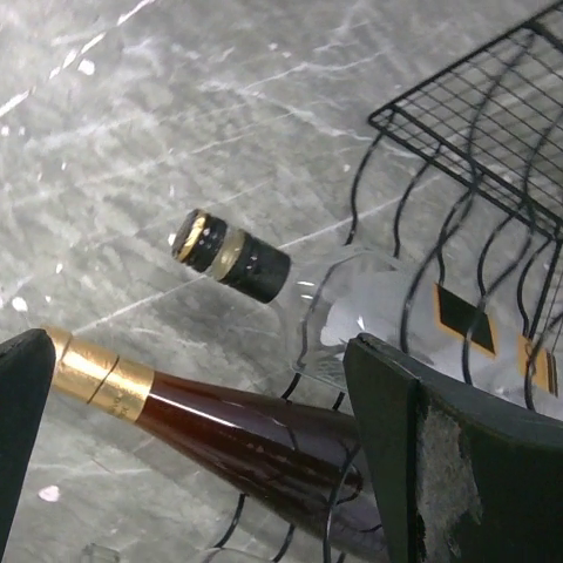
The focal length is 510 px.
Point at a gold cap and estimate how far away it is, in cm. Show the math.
Location: (110, 381)
Edges: (79, 399), (102, 347)
Size in the image = √((102 - 79)² + (399 - 347)²) = 57 px
Physical size ≈ 2.7 cm
Depth = focal length × physical size / size in the image = 510 × 2.7 / 57 = 24.2 cm
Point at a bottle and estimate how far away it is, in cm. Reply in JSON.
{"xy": [276, 445], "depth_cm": 26.3}
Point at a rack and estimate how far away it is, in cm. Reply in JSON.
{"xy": [551, 126], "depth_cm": 39.9}
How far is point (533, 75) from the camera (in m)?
0.40
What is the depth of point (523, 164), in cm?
39.4
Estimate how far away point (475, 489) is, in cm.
7.4
